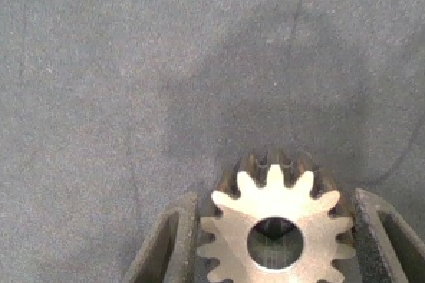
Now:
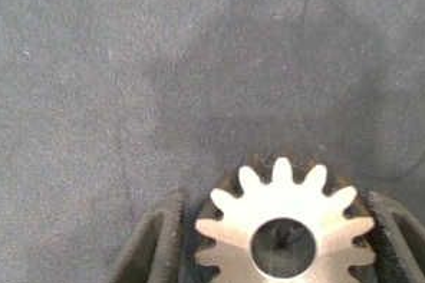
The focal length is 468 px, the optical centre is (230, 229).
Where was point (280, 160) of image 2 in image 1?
[273, 166]
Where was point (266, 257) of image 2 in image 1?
[260, 250]
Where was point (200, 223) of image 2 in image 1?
[202, 220]
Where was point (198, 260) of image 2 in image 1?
[200, 253]
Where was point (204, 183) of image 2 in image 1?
[204, 185]
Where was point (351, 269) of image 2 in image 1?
[334, 261]
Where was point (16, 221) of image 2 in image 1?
[35, 219]
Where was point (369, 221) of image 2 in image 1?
[350, 221]
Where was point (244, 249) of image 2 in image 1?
[241, 243]
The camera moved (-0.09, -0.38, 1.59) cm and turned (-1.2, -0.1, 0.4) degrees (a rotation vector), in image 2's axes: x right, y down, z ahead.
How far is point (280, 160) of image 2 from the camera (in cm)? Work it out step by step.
Match in image 1: (273, 166)
Lens distortion: small
Without the rotation = (273, 166) rotated by (1.2, 0.1, -0.4) degrees = (273, 156)
Parallax in x = 273 - 280 = -7 px, too small to triangulate
Depth by eye ~ 10.8 cm
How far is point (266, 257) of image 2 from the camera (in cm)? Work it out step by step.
Match in image 1: (260, 250)
Lens distortion: small
Without the rotation = (260, 250) rotated by (1.2, 0.1, -0.4) degrees = (261, 240)
Parallax in y = 240 - 257 = -17 px
Pixels from centre = 240 - 229 = 11 px
Depth = (focal length * move down - pixels from centre * move ahead) / parallax = (468 * (-0.38) - 11 * 1.59) / (-17) = (-177.84 - 17.49) / (-17) = -195.33 / (-17) = 11.5 cm
